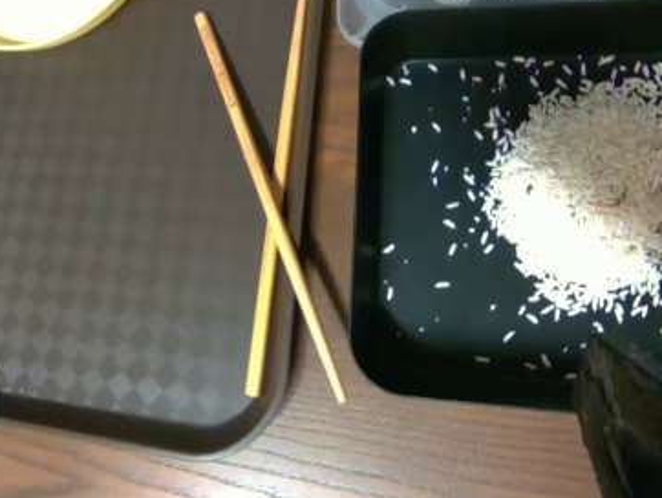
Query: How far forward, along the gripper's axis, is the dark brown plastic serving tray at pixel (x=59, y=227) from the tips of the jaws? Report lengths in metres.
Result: 0.241
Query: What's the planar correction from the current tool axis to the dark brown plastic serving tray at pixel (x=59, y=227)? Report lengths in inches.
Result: 5.3 to the left, 4.4 down
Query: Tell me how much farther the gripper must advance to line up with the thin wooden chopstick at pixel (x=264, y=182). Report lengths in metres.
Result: 0.224
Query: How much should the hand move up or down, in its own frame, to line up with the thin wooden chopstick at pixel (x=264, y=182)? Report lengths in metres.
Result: 0.073 down
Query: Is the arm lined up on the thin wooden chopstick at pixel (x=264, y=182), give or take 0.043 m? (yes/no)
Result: No.
